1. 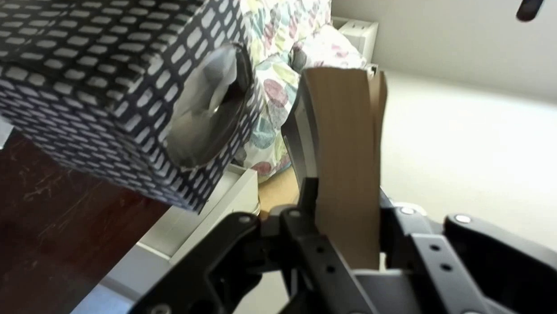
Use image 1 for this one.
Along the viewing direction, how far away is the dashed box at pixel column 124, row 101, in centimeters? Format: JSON {"estimate_cm": 15}
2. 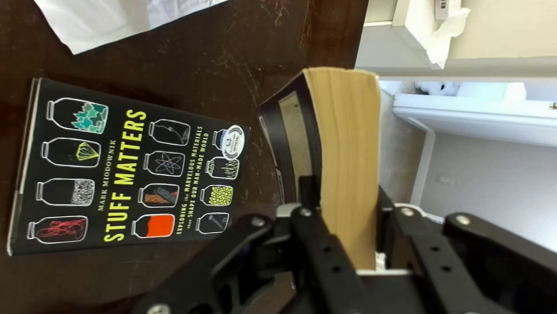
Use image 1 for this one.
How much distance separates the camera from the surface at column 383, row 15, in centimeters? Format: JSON {"estimate_cm": 295}
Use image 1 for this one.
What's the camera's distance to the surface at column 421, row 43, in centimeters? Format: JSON {"estimate_cm": 296}
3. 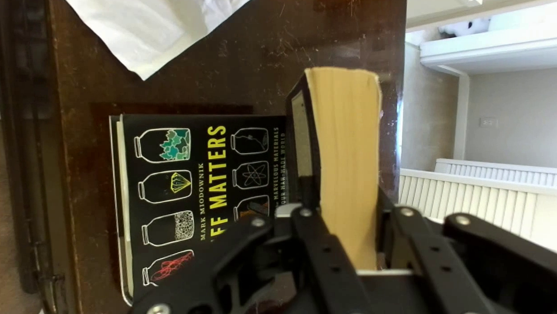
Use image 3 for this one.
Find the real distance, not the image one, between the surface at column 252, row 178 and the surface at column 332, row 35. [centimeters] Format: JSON {"estimate_cm": 23}
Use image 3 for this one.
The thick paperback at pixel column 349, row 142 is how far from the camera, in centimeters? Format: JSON {"estimate_cm": 13}
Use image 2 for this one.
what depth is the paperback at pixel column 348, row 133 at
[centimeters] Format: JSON {"estimate_cm": 13}
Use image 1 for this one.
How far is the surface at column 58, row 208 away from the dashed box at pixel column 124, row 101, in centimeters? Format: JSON {"estimate_cm": 36}
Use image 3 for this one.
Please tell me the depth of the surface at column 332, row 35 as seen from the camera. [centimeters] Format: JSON {"estimate_cm": 42}
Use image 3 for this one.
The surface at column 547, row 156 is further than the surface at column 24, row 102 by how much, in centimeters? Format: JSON {"estimate_cm": 175}
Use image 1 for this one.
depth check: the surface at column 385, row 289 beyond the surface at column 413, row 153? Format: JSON {"estimate": false}
